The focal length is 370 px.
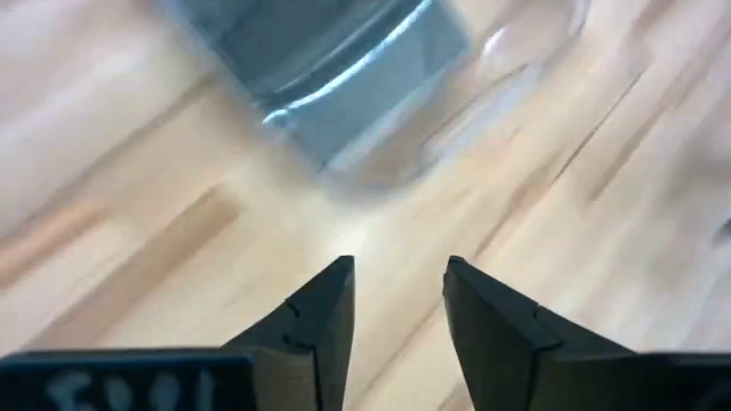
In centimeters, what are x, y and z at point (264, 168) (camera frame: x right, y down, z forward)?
(-6.4, -2.5, 22.8)

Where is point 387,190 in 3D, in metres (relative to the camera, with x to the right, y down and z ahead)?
(0.013, -0.013, 0.258)

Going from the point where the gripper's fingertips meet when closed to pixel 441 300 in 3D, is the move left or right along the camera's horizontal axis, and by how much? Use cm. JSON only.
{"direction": "right", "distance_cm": 4.3}

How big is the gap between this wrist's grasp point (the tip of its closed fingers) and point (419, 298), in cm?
16.4

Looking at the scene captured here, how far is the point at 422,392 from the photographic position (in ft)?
0.863

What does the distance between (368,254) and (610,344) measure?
0.643 feet

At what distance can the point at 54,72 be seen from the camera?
19.1cm

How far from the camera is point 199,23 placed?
0.705 feet

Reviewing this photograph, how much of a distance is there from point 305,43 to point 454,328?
0.206m

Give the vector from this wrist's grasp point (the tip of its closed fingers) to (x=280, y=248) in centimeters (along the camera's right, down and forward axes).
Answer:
(-6.5, 0.6, 12.2)

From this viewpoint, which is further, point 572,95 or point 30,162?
point 572,95

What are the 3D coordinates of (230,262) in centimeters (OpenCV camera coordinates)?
(-8.3, 3.2, 22.1)

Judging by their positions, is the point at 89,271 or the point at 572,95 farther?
the point at 572,95

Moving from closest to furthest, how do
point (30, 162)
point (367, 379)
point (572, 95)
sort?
point (30, 162), point (367, 379), point (572, 95)

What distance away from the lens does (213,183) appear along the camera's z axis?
217mm

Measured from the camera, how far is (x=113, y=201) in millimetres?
199

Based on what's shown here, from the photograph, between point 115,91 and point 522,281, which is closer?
point 115,91

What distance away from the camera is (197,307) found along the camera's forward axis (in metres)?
0.214

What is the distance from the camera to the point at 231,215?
0.221 m

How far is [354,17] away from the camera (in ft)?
0.819

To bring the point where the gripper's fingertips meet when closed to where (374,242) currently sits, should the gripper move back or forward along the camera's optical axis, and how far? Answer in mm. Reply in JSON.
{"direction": "forward", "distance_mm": 144}

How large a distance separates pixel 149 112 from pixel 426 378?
24.8cm

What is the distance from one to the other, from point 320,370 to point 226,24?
22.4 centimetres

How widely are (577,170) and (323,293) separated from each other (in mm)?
316

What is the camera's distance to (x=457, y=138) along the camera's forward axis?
279mm

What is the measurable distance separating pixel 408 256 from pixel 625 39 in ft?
1.015

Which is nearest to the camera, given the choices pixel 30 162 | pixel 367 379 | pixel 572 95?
pixel 30 162
